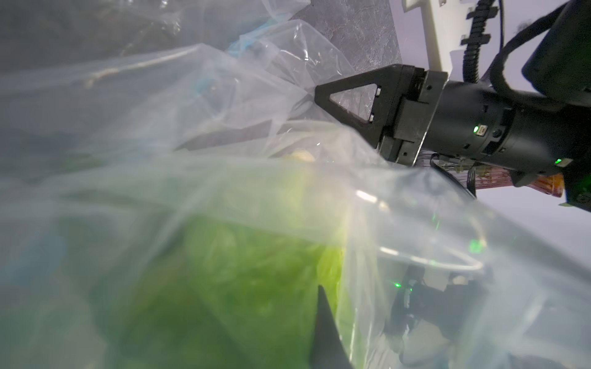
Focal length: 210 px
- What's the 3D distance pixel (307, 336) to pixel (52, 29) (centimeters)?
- 19.4 cm
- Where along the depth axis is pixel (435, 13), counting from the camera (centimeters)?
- 16.6 cm
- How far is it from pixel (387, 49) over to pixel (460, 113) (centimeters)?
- 32.9 cm
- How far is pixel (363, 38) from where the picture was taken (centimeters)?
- 33.9 cm
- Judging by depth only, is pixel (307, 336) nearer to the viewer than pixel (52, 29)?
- yes
